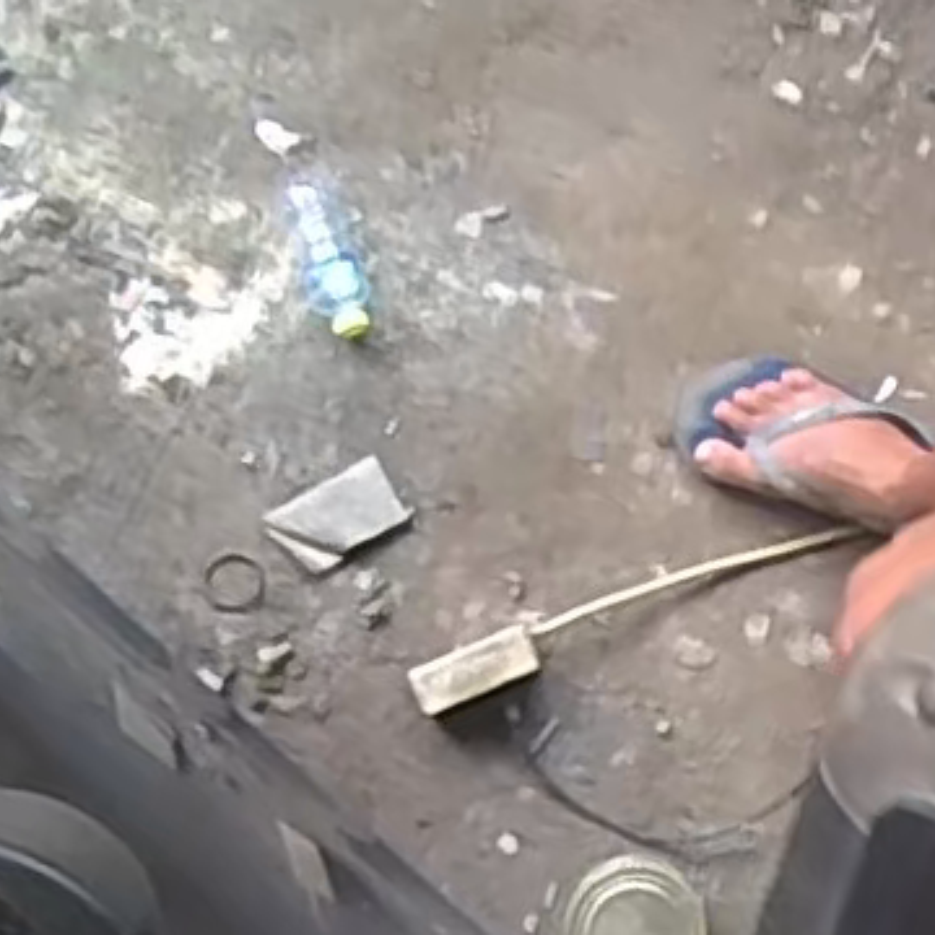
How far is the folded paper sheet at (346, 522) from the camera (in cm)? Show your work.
Edges: (283, 550), (392, 483)
Actual size ≈ 11.0 cm
Size in the image = √((392 - 283)² + (550 - 483)²) = 128 px
Focal length ≈ 1550 px
Depth = focal length · actual size / size in the image = 1550 · 11.0 / 128 = 133.2 cm
